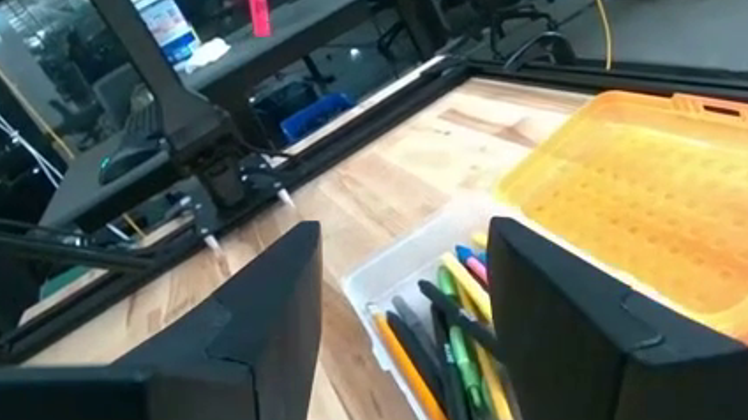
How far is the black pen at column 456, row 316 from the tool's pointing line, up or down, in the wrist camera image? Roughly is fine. 174 mm down
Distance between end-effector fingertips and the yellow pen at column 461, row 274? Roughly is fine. ~309 mm
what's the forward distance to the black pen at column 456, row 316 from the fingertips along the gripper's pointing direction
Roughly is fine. ~203 mm
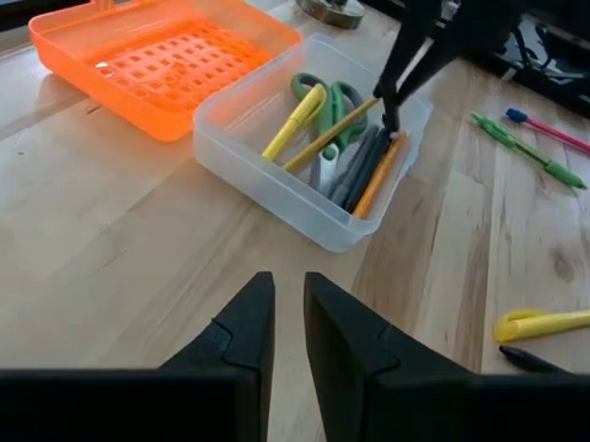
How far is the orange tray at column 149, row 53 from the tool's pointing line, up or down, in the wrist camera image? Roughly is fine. 77 mm up
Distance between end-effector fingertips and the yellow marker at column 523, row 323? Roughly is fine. ~218 mm
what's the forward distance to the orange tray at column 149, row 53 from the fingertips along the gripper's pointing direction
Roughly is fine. ~269 mm
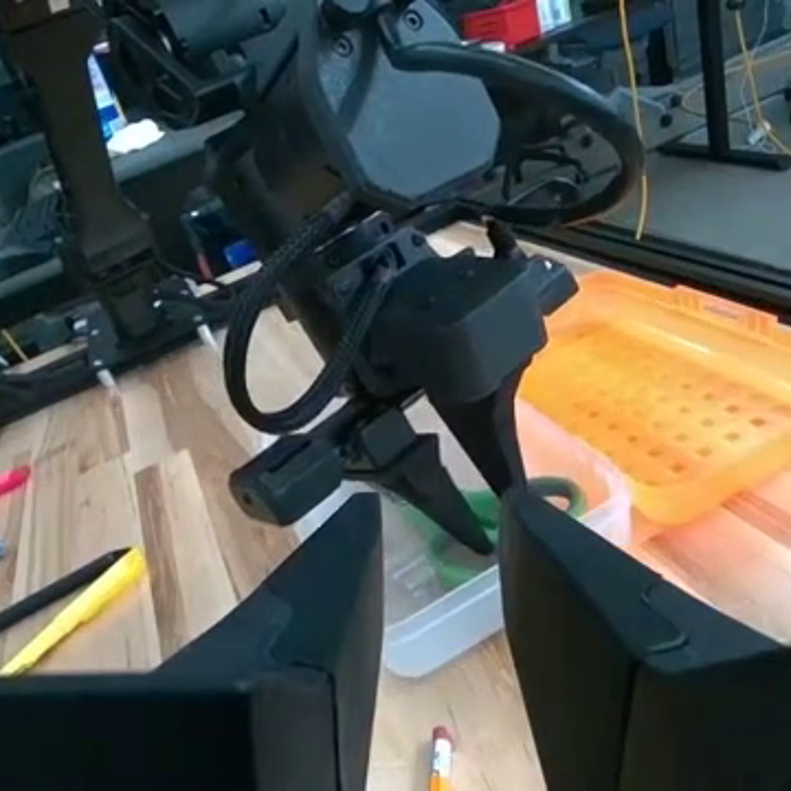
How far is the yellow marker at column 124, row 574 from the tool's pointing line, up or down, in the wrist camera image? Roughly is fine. 190 mm down
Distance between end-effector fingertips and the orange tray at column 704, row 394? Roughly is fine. ~334 mm
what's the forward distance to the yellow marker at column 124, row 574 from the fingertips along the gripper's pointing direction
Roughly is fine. ~257 mm
